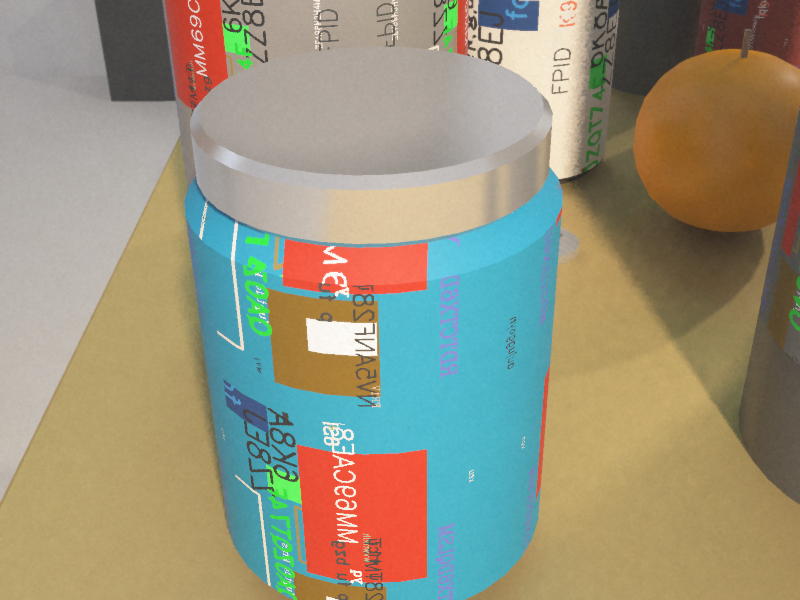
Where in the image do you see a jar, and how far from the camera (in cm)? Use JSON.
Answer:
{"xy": [377, 316], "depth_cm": 19.9}

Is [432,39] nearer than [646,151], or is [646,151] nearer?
[432,39]

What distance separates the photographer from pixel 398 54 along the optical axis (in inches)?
9.63

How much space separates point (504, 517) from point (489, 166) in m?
0.089

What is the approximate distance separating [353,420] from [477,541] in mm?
49

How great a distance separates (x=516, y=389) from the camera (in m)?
0.224

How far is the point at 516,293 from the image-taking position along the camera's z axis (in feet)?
0.689

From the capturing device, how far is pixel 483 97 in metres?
0.221

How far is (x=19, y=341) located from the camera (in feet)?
6.620

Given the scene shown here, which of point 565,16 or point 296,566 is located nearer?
point 296,566

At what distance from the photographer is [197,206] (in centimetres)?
21.8

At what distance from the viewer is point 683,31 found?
51.2cm

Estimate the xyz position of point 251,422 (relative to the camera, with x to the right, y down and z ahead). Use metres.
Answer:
(-0.032, 0.026, 0.225)

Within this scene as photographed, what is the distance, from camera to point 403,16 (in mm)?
271

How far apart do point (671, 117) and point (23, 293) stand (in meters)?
1.992

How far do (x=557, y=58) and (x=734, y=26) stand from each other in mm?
88

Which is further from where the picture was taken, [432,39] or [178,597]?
[432,39]

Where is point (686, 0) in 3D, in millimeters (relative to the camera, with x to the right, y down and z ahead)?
(137, -144, 502)
